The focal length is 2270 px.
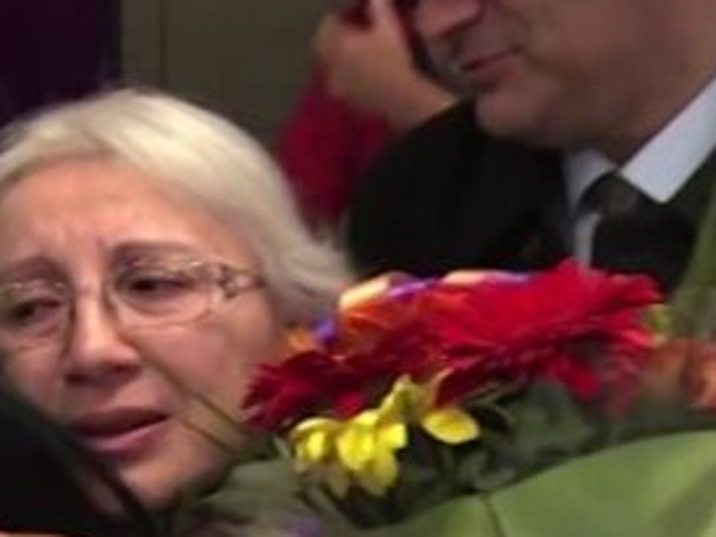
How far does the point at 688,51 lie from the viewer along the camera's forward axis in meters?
1.94

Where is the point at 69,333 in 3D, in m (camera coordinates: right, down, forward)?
(-0.23, 0.05, 1.84)

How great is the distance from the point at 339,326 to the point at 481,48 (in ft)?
1.66

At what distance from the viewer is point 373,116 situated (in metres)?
2.98

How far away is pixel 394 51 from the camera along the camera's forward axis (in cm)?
292

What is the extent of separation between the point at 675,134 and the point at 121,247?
476 mm

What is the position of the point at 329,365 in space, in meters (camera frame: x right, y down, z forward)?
(-0.02, 0.06, 1.50)

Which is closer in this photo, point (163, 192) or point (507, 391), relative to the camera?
point (507, 391)

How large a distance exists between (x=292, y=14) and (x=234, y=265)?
90.4 inches

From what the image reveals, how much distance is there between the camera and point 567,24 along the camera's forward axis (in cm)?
194

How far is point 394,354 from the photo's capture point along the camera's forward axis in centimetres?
147

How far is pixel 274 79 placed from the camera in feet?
13.7

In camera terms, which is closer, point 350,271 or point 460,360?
point 460,360

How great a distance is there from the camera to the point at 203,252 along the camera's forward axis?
1.89m

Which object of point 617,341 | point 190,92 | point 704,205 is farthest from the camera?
point 190,92

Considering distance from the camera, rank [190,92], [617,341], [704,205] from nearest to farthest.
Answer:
[617,341] → [704,205] → [190,92]

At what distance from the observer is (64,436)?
4.85 ft

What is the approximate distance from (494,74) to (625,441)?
614mm

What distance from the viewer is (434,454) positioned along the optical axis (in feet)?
4.78

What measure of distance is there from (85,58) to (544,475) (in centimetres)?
257

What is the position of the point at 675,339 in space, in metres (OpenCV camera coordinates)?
(0.20, 0.04, 1.44)

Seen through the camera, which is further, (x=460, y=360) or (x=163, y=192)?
(x=163, y=192)

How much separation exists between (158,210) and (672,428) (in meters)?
0.61
